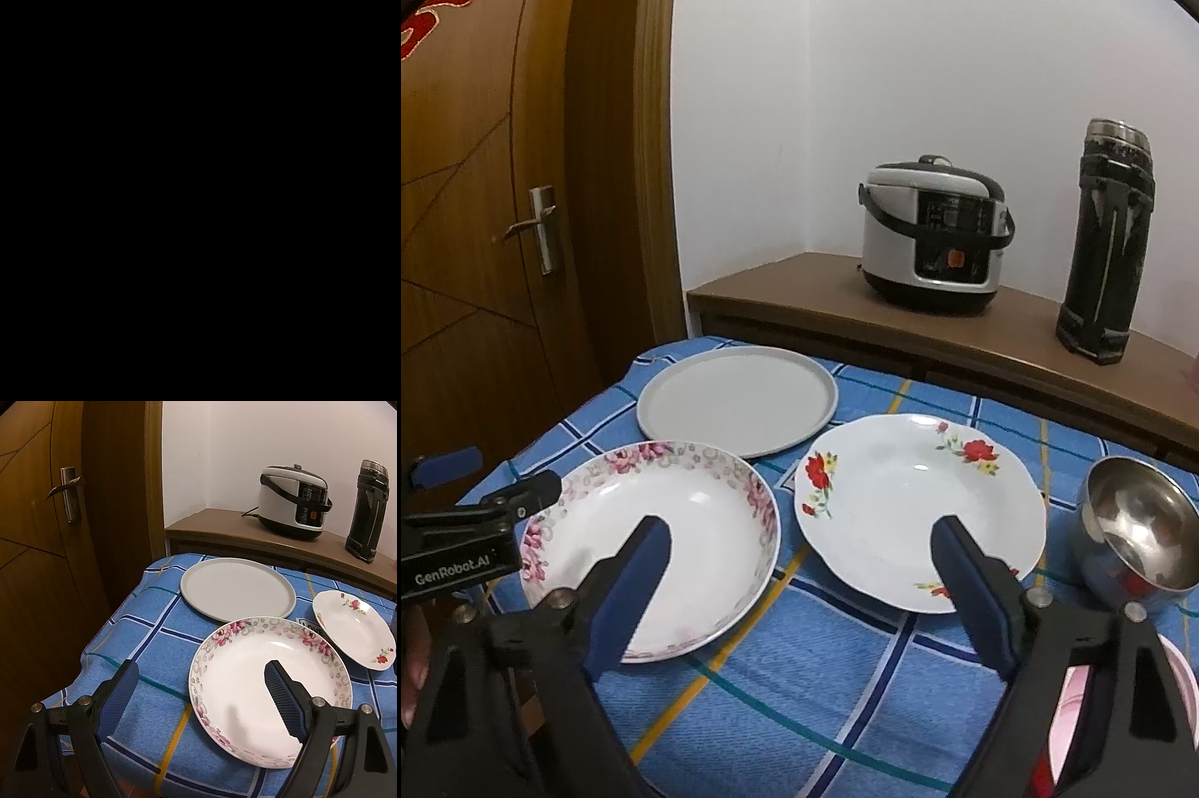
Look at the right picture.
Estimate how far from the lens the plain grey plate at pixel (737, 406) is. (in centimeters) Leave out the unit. 37.1
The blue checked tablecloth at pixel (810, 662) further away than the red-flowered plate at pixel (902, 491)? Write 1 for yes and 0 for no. 0
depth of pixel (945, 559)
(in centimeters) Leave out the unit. 9.5
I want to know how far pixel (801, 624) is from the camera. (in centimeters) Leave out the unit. 18.5
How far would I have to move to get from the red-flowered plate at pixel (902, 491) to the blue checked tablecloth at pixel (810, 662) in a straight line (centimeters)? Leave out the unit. 14.6
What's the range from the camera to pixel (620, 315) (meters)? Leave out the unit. 0.559
